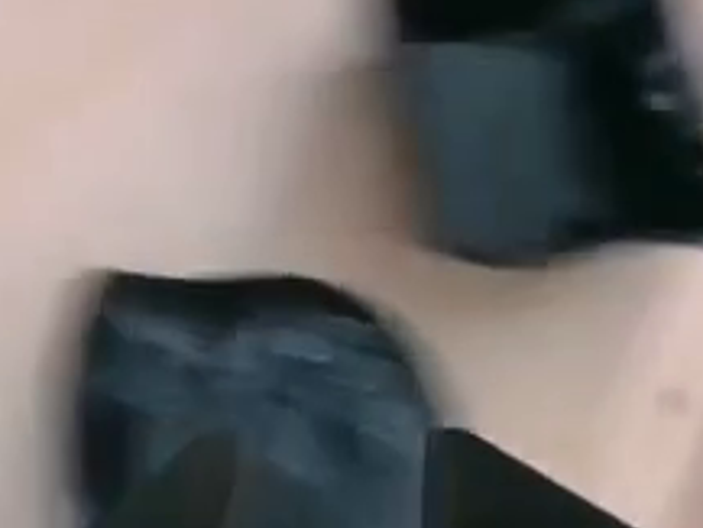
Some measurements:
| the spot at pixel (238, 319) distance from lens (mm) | 217 |
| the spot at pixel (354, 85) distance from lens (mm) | 272 |
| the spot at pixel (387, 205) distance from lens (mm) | 265 |
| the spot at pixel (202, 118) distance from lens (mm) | 252 |
